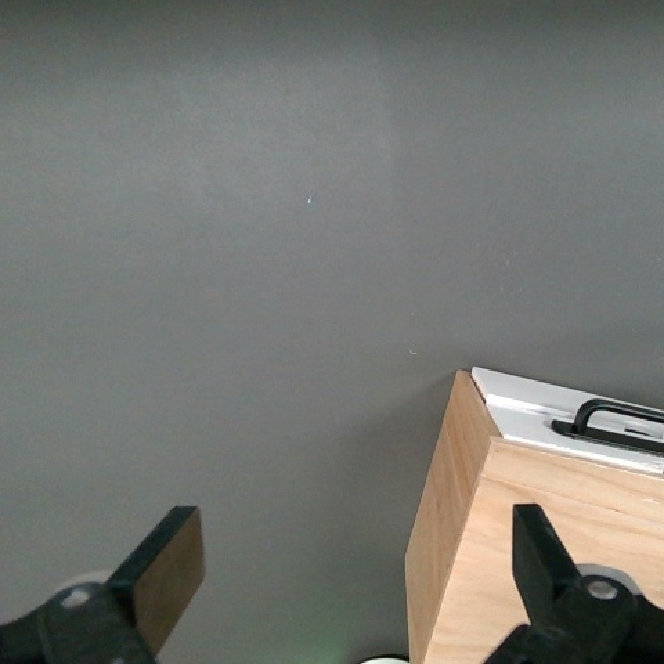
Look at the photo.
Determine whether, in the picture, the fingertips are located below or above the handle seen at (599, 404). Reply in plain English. The fingertips appear below the handle seen at (599, 404) in the picture.
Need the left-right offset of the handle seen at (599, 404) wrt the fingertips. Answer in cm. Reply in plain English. The left/right gap between the gripper fingers and the handle seen at (599, 404) measures 19.0 cm to the right.
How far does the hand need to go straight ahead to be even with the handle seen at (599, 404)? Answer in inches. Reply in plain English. Along where the gripper points, the separation between its tips and the handle seen at (599, 404) is 11.8 in.
